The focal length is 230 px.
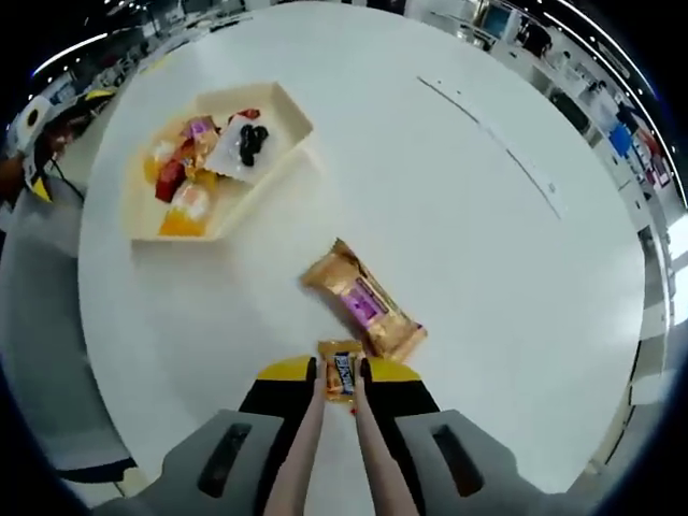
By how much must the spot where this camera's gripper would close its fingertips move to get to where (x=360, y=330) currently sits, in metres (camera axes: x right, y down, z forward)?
(0.002, -0.009, 0.018)

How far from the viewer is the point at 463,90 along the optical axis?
263mm

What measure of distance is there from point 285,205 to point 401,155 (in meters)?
0.119

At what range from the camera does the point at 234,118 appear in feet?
0.569

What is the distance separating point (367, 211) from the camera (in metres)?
0.175

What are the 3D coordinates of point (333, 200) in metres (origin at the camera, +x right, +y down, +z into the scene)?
(-0.006, -0.047, 0.177)

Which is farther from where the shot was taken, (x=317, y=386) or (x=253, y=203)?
(x=253, y=203)

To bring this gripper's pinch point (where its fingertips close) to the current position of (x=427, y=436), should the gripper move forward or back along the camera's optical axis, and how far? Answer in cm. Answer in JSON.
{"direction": "back", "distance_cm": 7.9}

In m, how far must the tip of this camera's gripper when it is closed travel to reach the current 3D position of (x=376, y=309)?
0.029

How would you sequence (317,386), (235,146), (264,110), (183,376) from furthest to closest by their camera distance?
(264,110)
(235,146)
(183,376)
(317,386)

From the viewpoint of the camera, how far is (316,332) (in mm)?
144

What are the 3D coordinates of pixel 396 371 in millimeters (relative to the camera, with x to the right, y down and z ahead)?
(24, 49, 90)

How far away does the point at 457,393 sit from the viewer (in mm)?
130

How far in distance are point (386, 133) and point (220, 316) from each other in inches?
8.87

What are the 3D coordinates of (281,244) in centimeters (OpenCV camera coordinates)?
(-4.4, -1.1, 16.4)

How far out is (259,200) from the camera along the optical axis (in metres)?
0.175

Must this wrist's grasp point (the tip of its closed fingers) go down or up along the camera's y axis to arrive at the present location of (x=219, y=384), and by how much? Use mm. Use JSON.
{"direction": "down", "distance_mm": 33}

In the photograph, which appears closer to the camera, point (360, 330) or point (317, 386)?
point (317, 386)

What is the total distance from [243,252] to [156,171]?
0.140 meters

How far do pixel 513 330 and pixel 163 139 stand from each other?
1.357ft

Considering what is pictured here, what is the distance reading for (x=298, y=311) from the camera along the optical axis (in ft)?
0.487

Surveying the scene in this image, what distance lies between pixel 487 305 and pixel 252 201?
0.685 ft

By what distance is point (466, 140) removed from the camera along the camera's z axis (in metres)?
0.213

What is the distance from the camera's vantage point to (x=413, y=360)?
139 mm

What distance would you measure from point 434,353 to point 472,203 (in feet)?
0.449

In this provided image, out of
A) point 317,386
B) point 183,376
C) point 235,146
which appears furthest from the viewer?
point 235,146

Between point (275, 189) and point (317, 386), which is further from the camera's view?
point (275, 189)
